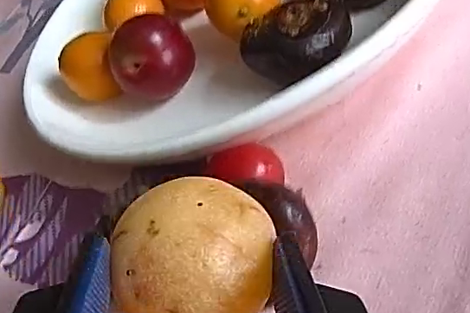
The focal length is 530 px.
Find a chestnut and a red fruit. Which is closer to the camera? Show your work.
Chestnut: at (297, 36), depth ~ 20.1 cm
Red fruit: at (152, 60), depth ~ 23.5 cm
Comparison: 20.1 < 23.5
Closer: chestnut
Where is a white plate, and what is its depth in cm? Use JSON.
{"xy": [224, 79], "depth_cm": 24.5}
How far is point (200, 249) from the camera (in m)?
0.112
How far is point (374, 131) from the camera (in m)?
0.190
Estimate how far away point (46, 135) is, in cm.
23.4
